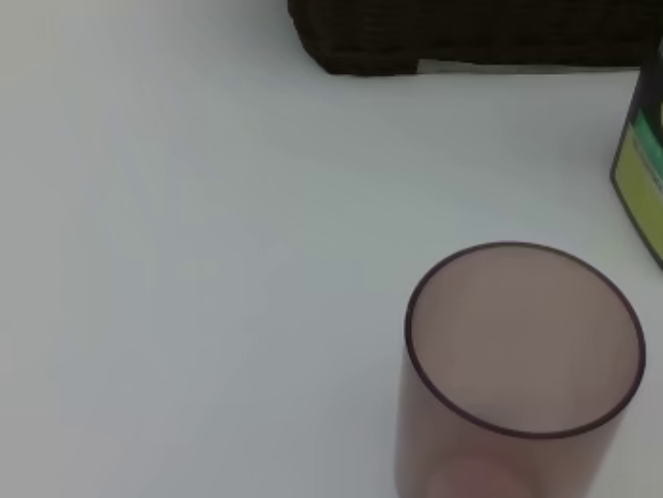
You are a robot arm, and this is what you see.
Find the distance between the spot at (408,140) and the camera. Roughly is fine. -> Depth: 511 mm.
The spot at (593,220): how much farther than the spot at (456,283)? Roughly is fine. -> That's about 128 mm.
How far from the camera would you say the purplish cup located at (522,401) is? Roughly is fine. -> Roughly 398 mm from the viewpoint.
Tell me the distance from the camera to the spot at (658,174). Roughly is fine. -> Depth: 453 mm.
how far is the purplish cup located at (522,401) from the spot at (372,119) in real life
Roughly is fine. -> 170 mm
